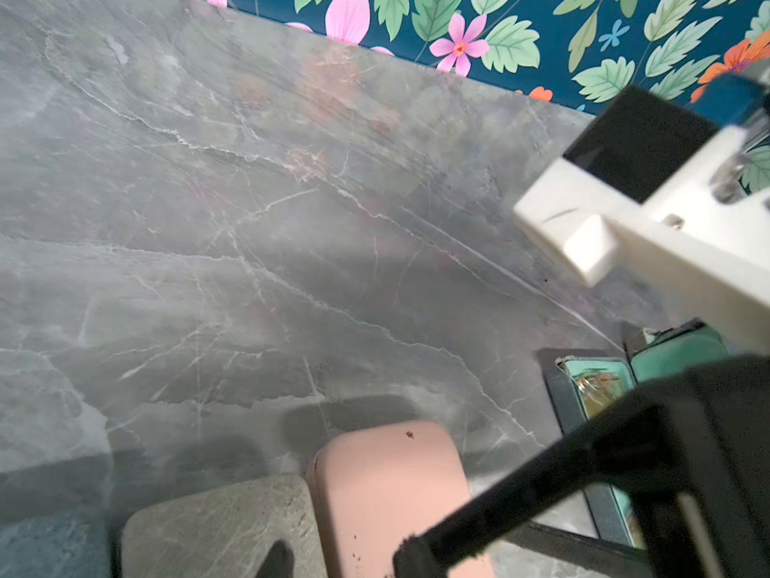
If the gripper moves 27 millimeters in the direction it points, is it still short of the pink case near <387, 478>, or not?
[A] No
[B] Yes
[B]
Side offset from my fingertips to the pink case?
11 millimeters to the right
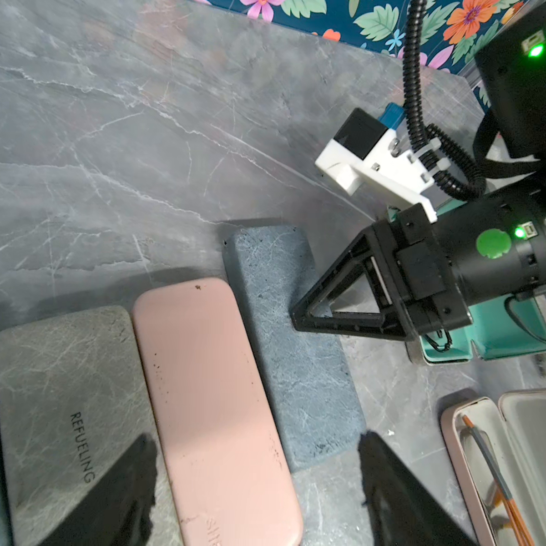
If the gripper moves 20 millimeters in the direction it points, is it still short of the pink case near <237, 505>, or not?
[A] Yes
[B] No
[A]
Side offset from my fingertips to the pink case near <237, 505>?
17 millimeters to the left
